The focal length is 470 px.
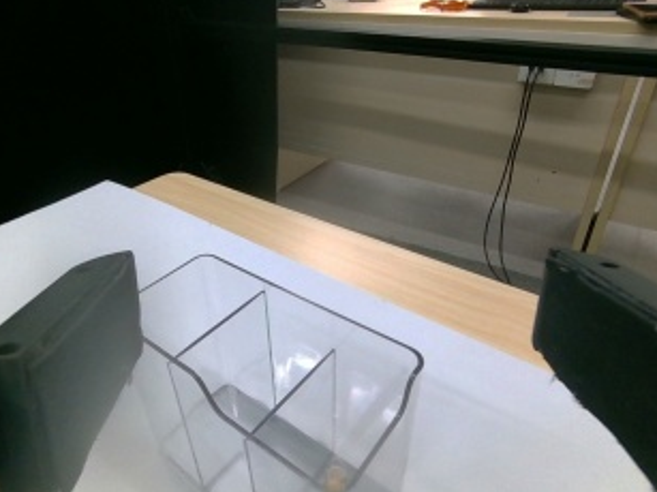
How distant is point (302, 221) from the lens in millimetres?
505

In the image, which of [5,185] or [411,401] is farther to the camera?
[5,185]

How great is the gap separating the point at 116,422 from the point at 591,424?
0.271 m

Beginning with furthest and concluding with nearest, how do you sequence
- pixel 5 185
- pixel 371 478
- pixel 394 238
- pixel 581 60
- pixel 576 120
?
1. pixel 394 238
2. pixel 576 120
3. pixel 5 185
4. pixel 581 60
5. pixel 371 478

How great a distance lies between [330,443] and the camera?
23.1 cm

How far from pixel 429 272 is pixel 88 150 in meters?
1.136

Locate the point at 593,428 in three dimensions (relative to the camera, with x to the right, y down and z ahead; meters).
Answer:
(0.146, 0.101, 0.266)

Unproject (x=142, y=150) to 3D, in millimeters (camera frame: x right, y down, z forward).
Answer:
(-576, -295, 1392)

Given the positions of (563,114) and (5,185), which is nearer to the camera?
(5,185)

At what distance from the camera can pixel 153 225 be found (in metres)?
0.458

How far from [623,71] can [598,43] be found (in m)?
0.078

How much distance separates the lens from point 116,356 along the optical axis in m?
0.081

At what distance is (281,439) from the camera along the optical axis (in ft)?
0.647

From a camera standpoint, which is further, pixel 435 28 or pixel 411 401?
pixel 435 28

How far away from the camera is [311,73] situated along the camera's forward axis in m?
1.566

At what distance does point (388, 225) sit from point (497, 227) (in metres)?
0.379

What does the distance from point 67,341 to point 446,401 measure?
0.256 meters

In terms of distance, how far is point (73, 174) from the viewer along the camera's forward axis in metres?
1.209

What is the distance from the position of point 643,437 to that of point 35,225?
529mm

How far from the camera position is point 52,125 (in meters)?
1.120

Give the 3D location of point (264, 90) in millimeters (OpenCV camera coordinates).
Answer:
(-177, -426, 1260)

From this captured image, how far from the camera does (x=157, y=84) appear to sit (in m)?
1.363

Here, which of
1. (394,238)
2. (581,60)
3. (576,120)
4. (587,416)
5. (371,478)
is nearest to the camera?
(371,478)
